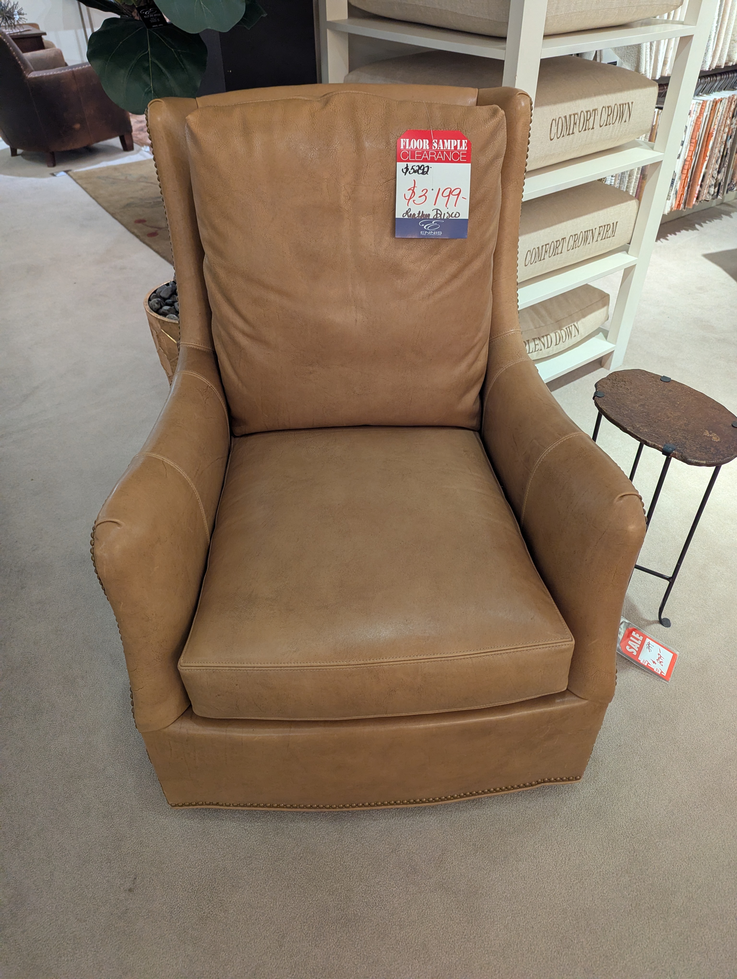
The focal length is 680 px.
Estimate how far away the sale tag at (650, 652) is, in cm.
149.2
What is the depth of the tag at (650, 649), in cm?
149.2
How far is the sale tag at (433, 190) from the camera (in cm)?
117.3
